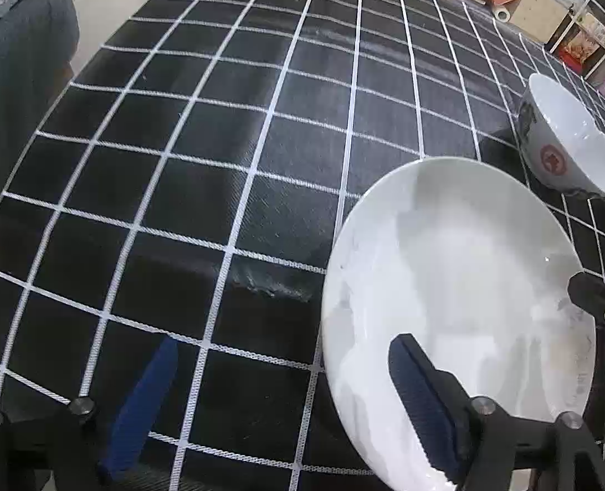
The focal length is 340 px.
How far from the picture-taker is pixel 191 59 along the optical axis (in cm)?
20.8

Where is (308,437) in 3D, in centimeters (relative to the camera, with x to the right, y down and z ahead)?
(0.4, 8.5, 13.3)

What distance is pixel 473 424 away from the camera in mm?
68

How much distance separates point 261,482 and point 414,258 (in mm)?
130

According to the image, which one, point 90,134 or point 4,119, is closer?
point 90,134

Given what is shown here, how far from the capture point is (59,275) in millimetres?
138

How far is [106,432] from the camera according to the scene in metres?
0.059

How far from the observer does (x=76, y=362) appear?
0.409 ft

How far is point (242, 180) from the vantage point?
0.177 metres

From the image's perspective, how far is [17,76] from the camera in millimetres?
279

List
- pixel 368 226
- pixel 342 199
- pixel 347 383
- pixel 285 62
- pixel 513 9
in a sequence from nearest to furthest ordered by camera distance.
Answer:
pixel 347 383
pixel 368 226
pixel 342 199
pixel 285 62
pixel 513 9

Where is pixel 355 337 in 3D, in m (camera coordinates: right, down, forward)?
(0.023, 0.039, 0.140)

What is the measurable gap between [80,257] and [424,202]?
0.179 meters

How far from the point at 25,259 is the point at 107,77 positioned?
140 mm

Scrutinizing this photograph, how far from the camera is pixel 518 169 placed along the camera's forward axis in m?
0.229

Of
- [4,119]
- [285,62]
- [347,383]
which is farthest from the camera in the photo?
[4,119]

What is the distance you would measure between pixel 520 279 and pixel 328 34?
238 millimetres

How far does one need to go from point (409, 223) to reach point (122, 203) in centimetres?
14.9

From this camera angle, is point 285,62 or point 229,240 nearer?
point 229,240

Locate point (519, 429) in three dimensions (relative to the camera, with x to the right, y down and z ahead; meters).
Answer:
(0.056, 0.046, 0.063)

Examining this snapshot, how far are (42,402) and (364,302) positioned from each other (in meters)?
0.162

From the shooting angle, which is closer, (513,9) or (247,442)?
(247,442)

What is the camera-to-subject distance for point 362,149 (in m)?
0.201
